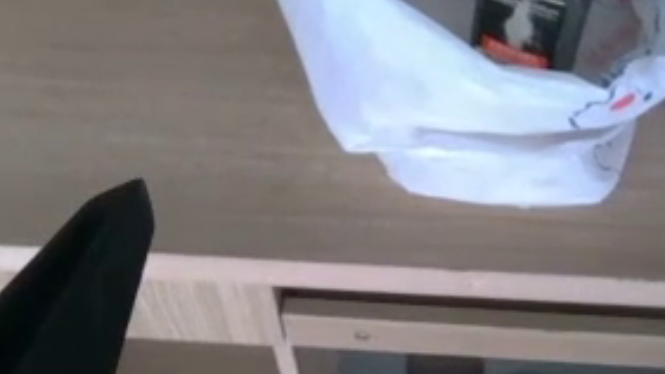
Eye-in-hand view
What's the as-the-crow-flies distance from the table near column 20, row 55 to the spot at pixel column 642, row 294, in mm? Use a full sentence.
Answer:
The distance separating the table near column 20, row 55 and the spot at pixel column 642, row 294 is roughly 433 mm.
How much distance separates the camera from the spot at pixel column 86, row 15, in mm? Use a full sentence.
Answer:
The spot at pixel column 86, row 15 lies at roughly 577 mm from the camera.
Along the viewing direction, how far away is the table near column 20, row 55, in mm? Use a full sentence.
Answer:
From where the picture was taken, the table near column 20, row 55 is about 555 mm away.
How much farther than the spot at pixel column 524, row 69 is the spot at pixel column 642, row 294 from the camera, in mm? Use a full sentence.
Answer:
Seen from the camera, the spot at pixel column 642, row 294 lies further off than the spot at pixel column 524, row 69 by about 63 mm.
Checking: how far is the spot at pixel column 76, row 110 from my camera right now, in mm? Use a full sentence.
Answer:
From where the picture was taken, the spot at pixel column 76, row 110 is about 522 mm away.
Report the depth value at the spot at pixel column 590, row 271. Use mm. Use a full sentence.
Answer:
Along the camera's viewing axis, the spot at pixel column 590, row 271 is 435 mm out.
Is the spot at pixel column 649, row 320 further back in the scene than the spot at pixel column 595, row 166? Yes or no?
Answer:
yes
need distance the spot at pixel column 649, row 320 to the spot at pixel column 590, row 271
Use mm. Use a full sentence.
Answer:
Measured point to point, the spot at pixel column 649, row 320 and the spot at pixel column 590, row 271 are 107 mm apart.
